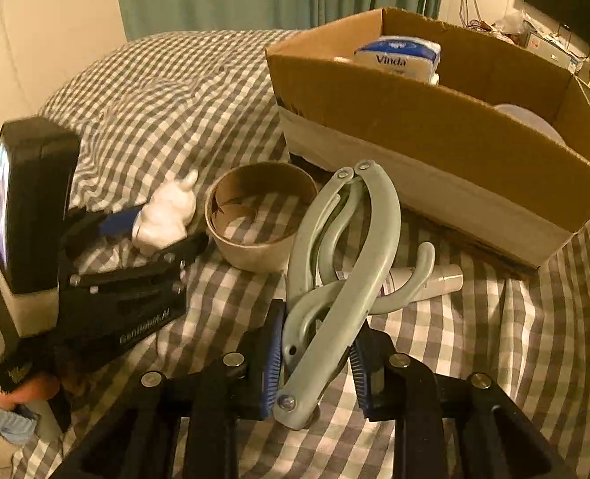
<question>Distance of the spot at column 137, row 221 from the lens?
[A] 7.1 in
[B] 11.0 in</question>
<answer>[A] 7.1 in</answer>
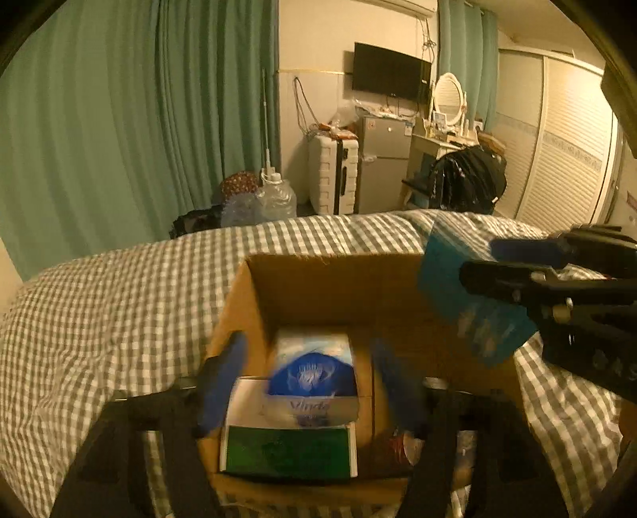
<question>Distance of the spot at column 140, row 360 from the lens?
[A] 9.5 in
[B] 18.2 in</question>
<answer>[A] 9.5 in</answer>
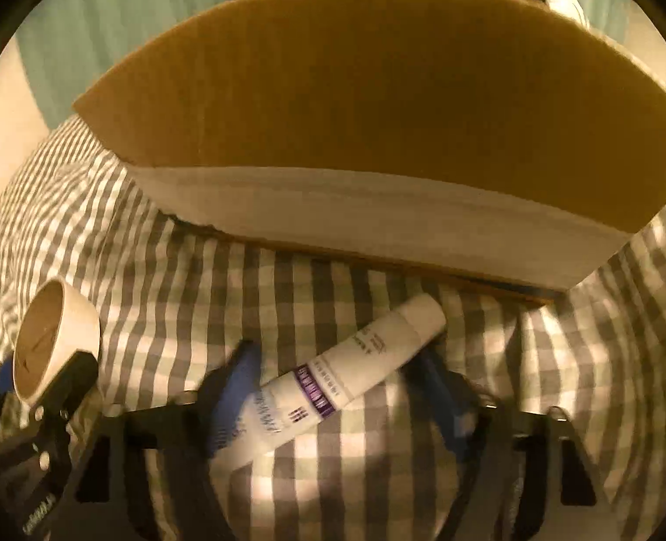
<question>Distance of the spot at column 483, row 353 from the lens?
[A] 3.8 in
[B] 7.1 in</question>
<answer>[A] 3.8 in</answer>
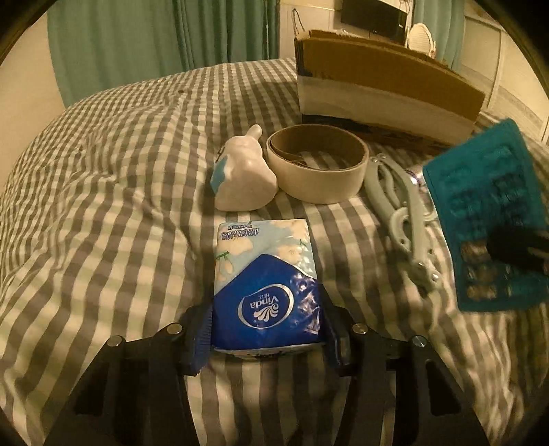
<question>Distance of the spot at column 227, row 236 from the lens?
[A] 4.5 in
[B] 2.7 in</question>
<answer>[A] 4.5 in</answer>
